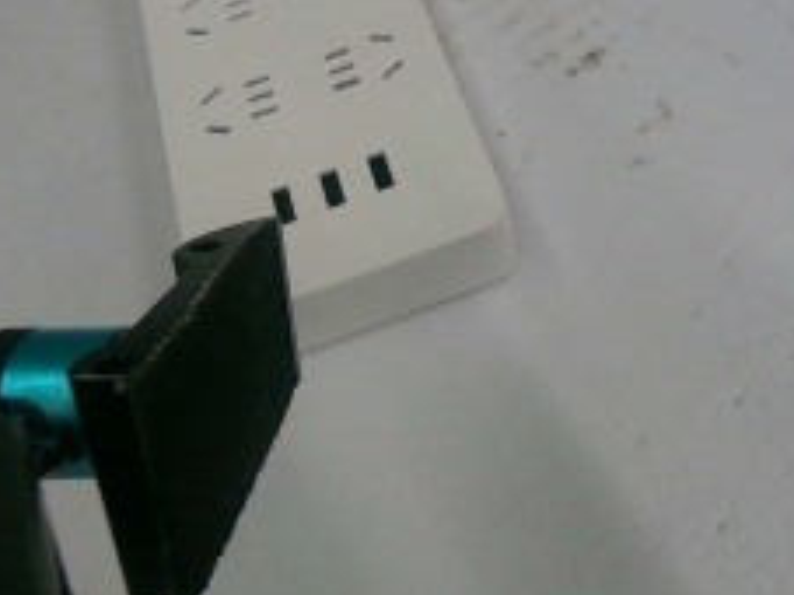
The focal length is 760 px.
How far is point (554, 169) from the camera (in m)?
0.237
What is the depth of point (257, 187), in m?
0.208
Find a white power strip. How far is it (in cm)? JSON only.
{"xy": [320, 131], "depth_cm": 21.4}
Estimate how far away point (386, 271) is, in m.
0.195
